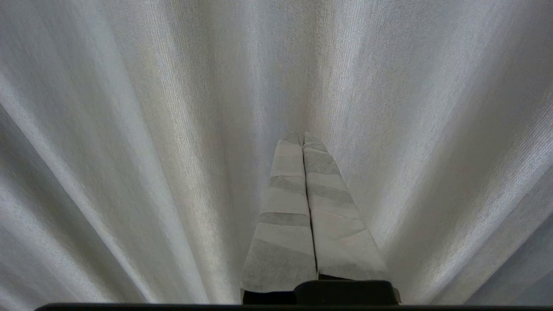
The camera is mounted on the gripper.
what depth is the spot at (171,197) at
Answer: Close to 33.0 centimetres.
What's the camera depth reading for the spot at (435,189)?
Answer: About 29.0 centimetres from the camera.
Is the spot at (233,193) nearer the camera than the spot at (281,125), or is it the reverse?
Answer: The spot at (281,125), by the look of it.
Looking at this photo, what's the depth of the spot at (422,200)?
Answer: The camera is 30.1 centimetres from the spot at (422,200).
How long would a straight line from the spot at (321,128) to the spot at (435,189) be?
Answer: Somewhere around 14.1 centimetres.
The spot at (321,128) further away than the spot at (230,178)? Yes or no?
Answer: No.
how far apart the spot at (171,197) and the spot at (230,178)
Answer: That's roughly 8.1 centimetres.
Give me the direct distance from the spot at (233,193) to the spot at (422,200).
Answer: Best guess: 20.8 centimetres.
